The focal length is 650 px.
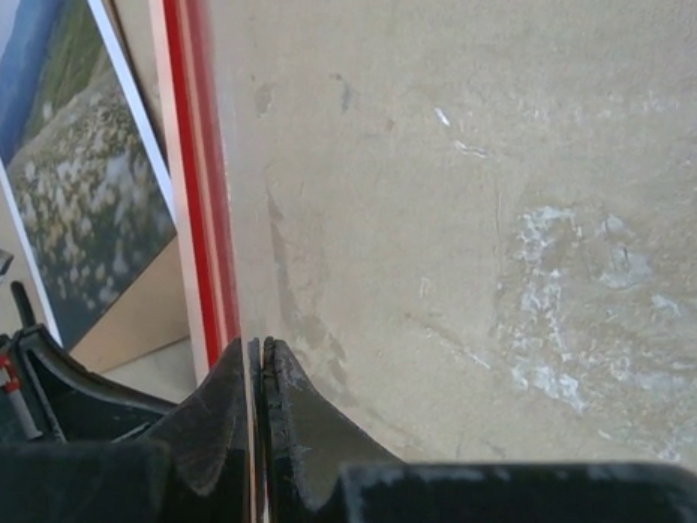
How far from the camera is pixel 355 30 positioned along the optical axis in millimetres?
285

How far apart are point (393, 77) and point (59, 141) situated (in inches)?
14.07

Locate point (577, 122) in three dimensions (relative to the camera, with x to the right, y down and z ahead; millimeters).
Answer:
(76, -47, 228)

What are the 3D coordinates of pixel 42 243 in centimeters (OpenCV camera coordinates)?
(-29.3, -1.7, 59.4)

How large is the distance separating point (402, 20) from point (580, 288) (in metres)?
0.126

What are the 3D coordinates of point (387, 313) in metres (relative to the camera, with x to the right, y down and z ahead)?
(0.017, 0.024, 0.305)

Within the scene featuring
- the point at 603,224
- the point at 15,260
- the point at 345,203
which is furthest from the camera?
the point at 15,260

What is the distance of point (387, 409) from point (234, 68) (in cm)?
19.7

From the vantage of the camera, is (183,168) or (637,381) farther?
(183,168)

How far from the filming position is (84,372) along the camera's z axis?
0.361 m

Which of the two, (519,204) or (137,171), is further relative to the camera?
(137,171)

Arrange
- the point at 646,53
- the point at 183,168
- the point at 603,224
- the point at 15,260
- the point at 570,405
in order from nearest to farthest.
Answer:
the point at 646,53
the point at 603,224
the point at 570,405
the point at 183,168
the point at 15,260

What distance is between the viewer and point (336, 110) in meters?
0.303

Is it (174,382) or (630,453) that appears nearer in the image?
(630,453)

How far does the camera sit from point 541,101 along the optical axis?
23.5 cm

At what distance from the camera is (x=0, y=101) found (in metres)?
0.597

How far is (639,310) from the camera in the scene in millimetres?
227

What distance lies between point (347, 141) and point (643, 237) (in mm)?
134

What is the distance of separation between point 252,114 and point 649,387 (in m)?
0.225

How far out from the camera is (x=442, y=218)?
10.75 inches

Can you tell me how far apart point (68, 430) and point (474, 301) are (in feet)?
0.778

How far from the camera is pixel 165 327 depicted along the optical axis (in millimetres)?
450

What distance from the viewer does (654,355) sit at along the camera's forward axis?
0.227 meters
